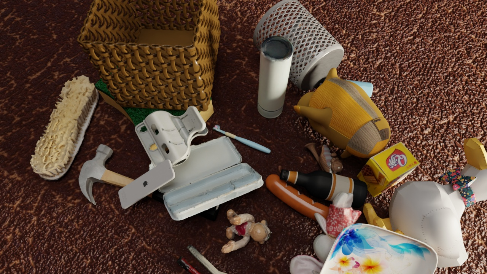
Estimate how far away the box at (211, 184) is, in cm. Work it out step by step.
Opposite edges: (167, 212), (259, 173)
True span parallel to the image plane ≈ 21.7 cm
Apparent span = √((259 - 167)² + (212 - 173)²) = 100 px
Focal length ≈ 350 px
Depth = focal length · true span / apparent span = 350 · 21.7 / 100 = 76.0 cm
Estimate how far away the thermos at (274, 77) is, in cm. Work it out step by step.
Opposite edges: (277, 36), (272, 118)
True span parallel to the image plane ≈ 18.6 cm
Apparent span = √((277 - 272)² + (118 - 36)²) = 82 px
Depth = focal length · true span / apparent span = 350 · 18.6 / 82 = 79.4 cm
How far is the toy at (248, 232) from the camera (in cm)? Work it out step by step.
Opposite edges: (225, 232), (271, 232)
True span parallel to the image plane ≈ 9.4 cm
Apparent span = 271 - 225 = 46 px
Depth = focal length · true span / apparent span = 350 · 9.4 / 46 = 71.5 cm
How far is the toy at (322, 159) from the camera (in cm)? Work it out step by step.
Opposite edges: (313, 142), (336, 173)
True span parallel to the image plane ≈ 8.8 cm
Apparent span = √((336 - 313)² + (173 - 142)²) = 39 px
Depth = focal length · true span / apparent span = 350 · 8.8 / 39 = 79.0 cm
